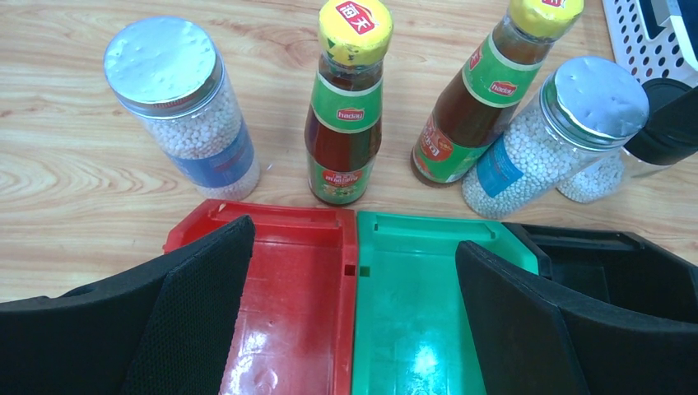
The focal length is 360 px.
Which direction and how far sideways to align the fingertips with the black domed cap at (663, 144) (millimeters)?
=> right: 213 mm
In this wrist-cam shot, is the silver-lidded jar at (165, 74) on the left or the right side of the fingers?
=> left
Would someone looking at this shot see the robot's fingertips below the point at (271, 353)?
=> no
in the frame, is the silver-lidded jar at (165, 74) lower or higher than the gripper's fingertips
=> higher
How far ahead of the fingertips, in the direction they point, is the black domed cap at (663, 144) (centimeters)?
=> 10.9 cm
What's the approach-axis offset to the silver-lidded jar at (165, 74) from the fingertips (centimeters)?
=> 8.3 cm
